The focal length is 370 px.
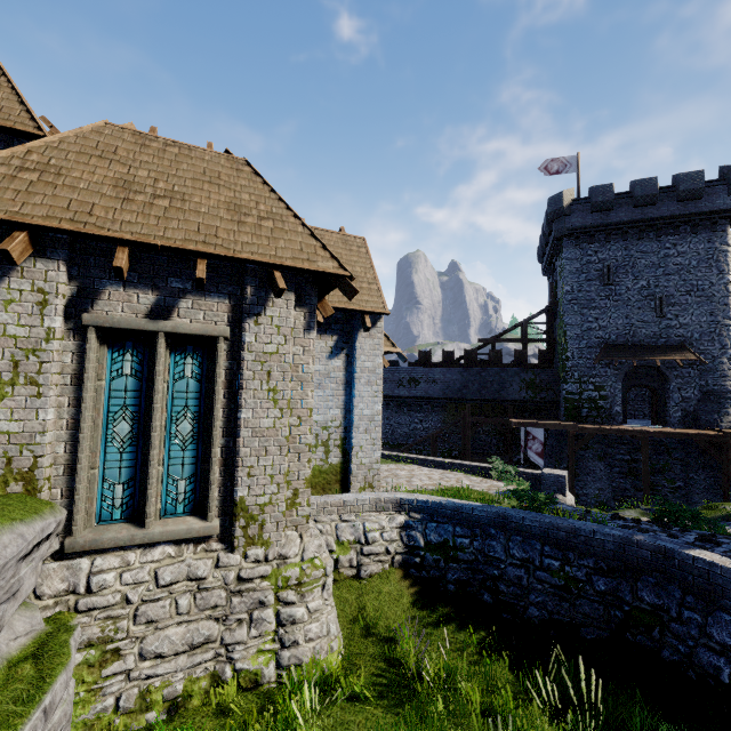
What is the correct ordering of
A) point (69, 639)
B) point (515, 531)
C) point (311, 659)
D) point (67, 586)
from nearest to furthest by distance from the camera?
point (69, 639) < point (67, 586) < point (311, 659) < point (515, 531)

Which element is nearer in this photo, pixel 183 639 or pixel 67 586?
pixel 67 586

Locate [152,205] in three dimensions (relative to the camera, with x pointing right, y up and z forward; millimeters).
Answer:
(-4041, 3044, 6934)

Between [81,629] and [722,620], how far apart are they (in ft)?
34.2

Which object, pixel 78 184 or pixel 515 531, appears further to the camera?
pixel 515 531

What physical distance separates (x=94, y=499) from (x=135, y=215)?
199 inches

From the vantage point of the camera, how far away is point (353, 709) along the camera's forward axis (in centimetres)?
626

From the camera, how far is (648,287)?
25547 mm

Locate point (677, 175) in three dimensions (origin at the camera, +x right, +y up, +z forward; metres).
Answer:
(21.10, 12.85, 24.69)

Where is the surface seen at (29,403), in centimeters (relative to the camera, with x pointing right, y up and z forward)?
(-532, -61, 578)

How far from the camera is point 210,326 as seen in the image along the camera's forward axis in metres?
6.98

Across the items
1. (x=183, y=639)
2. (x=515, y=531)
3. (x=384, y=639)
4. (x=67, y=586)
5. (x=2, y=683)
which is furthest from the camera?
(x=515, y=531)

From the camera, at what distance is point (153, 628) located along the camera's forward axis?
610 centimetres

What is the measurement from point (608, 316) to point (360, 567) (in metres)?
26.2

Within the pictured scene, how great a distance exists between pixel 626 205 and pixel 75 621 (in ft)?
112

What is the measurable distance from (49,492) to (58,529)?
0.61 meters

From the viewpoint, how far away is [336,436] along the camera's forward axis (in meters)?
11.2

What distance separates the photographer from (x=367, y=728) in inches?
230

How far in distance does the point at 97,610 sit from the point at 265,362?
4768mm

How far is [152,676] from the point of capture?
5.99m

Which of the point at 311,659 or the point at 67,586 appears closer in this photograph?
the point at 67,586

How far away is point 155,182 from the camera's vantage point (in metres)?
7.34

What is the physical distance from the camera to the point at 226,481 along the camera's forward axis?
23.3ft
